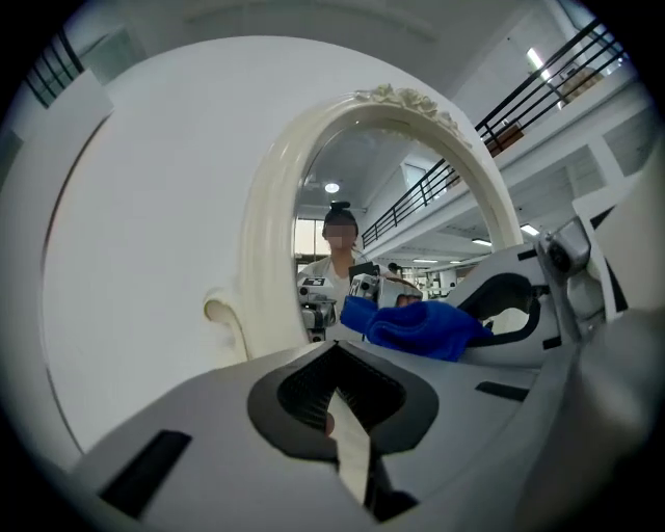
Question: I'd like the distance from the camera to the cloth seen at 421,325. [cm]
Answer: around 8.5 cm

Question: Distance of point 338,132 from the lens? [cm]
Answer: around 19.9 cm

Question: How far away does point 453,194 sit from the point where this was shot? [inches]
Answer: around 85.7 in

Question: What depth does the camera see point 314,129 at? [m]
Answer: around 0.162 m

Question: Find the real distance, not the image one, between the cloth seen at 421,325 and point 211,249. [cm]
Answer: around 18.4 cm

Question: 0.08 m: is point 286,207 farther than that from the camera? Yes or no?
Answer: yes

